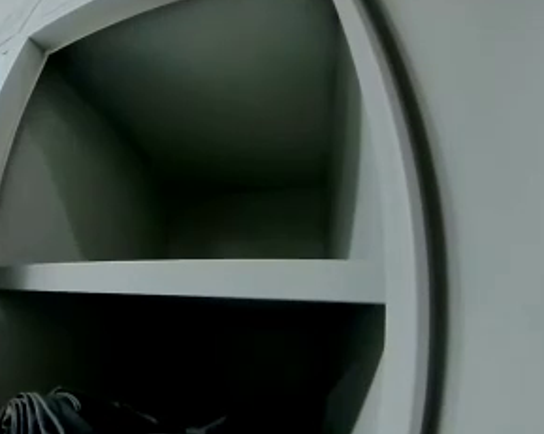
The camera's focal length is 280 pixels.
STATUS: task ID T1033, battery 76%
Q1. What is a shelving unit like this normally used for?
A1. It is normally used for storing or displaying things.

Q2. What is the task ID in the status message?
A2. The task ID is T1033.

Q3. How far into the scene is the shelf @ (183, 277), counting from the camera? I need it in cm. Return JSON.
A3. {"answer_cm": 14.5}

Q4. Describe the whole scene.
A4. A light-coloured shelving unit is seen close up, with its edges curved by the camera lens. The upper compartment looks empty, while the lower one is in deep shadow with some dark, hard-to-identify items at the bottom left. A plain pale surface fills the right side of the view.

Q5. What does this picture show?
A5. It shows a pale shelving unit with an empty upper compartment and a dark lower compartment holding some dark items.

